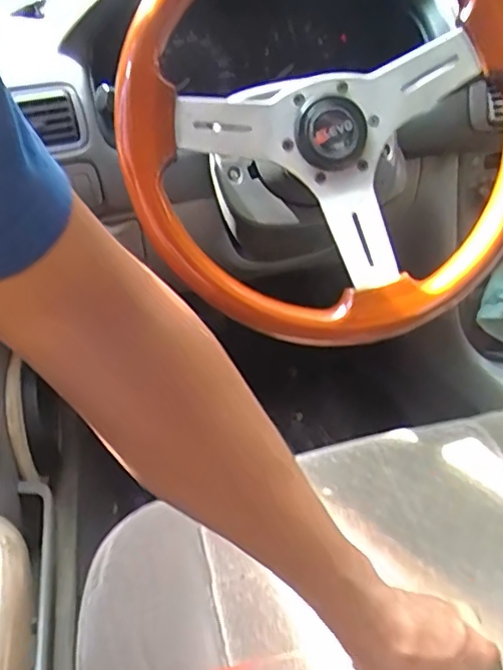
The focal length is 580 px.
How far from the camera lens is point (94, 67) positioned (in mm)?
555

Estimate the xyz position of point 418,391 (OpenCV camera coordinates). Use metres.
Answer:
(0.265, 0.089, 0.925)

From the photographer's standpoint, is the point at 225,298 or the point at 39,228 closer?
the point at 39,228

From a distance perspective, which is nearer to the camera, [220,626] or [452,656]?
[452,656]

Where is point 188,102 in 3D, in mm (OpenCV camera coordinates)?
(-45, -168, 409)

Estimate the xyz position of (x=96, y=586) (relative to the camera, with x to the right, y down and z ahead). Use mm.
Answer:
(-135, 219, 518)

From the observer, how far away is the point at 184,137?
41.9 centimetres

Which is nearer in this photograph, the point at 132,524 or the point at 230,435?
the point at 230,435

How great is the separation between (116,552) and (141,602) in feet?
0.17

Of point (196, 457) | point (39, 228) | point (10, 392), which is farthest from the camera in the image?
point (10, 392)

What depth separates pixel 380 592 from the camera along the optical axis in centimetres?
35.4

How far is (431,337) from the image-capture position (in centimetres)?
83.8

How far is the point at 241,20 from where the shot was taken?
67.5 centimetres

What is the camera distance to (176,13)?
39.9cm

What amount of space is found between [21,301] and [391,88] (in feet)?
1.11

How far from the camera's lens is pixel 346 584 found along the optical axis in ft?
1.10

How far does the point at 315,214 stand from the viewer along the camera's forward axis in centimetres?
51.0

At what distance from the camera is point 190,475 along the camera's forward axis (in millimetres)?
314

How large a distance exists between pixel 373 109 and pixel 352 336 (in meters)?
0.18

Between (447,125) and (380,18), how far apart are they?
0.482 feet

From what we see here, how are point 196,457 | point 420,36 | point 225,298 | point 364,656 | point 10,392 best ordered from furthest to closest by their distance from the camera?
point 10,392
point 420,36
point 225,298
point 364,656
point 196,457

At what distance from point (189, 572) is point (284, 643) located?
0.325ft

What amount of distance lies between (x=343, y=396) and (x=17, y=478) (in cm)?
56.6
